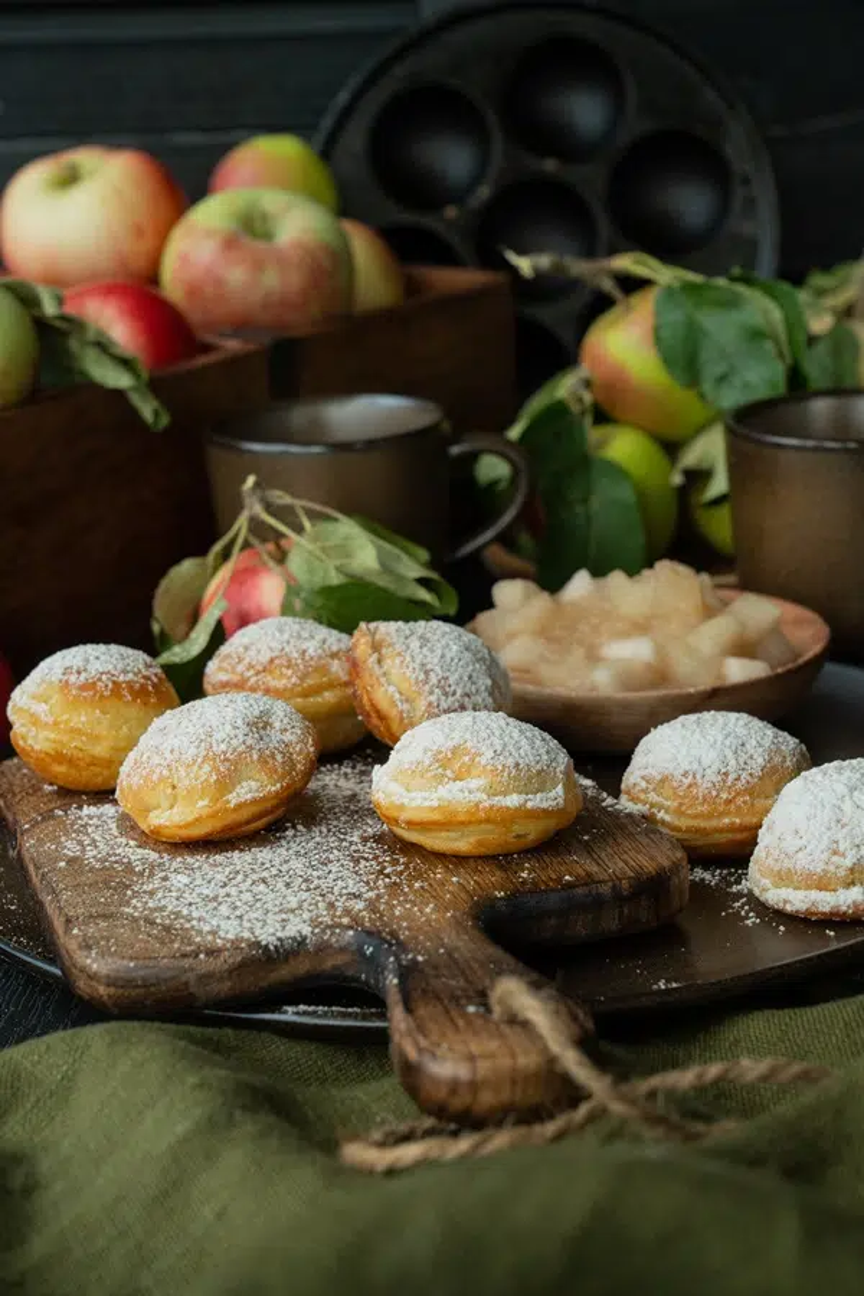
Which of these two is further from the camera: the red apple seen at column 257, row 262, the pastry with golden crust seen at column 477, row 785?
Of the red apple seen at column 257, row 262 and the pastry with golden crust seen at column 477, row 785, the one with the larger depth is the red apple.

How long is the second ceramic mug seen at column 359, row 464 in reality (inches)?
The estimate for the length of the second ceramic mug seen at column 359, row 464 is 4.2 inches.

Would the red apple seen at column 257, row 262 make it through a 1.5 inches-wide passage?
no

